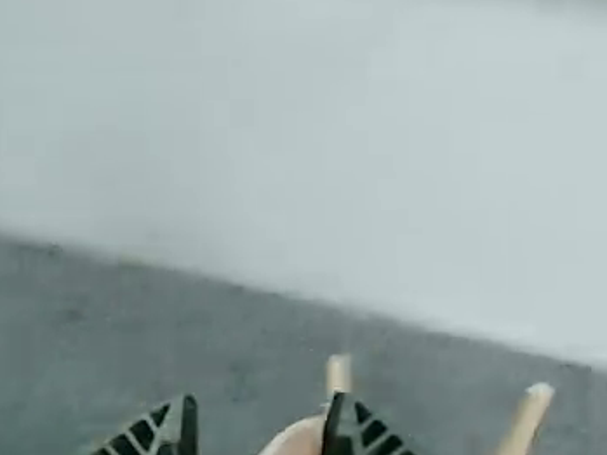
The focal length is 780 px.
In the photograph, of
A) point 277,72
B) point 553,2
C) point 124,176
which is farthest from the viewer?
point 124,176

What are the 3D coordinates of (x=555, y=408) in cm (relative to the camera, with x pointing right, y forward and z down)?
(13.6, 43.1, 9.9)

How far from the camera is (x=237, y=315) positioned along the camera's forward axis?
467 mm

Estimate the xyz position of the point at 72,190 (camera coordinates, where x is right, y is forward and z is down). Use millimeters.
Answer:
(-140, 470, -23)

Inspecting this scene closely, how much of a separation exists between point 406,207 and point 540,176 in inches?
2.74

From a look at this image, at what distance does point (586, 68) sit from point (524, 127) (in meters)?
0.038

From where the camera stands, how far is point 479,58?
0.377m

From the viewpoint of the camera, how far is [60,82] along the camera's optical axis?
427mm

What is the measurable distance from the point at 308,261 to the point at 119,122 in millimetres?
136

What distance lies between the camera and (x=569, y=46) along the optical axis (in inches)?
14.43

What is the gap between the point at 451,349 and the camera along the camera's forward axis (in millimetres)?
462

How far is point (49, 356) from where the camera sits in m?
0.419

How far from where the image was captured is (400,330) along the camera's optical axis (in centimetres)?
47.0

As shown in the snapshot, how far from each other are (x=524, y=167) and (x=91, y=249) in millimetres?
267

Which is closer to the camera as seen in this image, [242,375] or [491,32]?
[491,32]

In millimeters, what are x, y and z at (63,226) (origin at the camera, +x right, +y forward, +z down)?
(-152, 490, -1)

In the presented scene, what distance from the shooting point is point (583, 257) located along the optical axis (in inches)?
16.75

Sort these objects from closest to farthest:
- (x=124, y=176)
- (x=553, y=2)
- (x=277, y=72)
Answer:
(x=553, y=2) < (x=277, y=72) < (x=124, y=176)

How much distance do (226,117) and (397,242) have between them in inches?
4.65

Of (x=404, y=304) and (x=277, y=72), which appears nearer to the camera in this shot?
(x=277, y=72)

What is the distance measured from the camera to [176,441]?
11.4 centimetres

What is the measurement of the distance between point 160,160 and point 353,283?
0.135 meters

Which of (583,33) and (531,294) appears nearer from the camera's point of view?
(583,33)
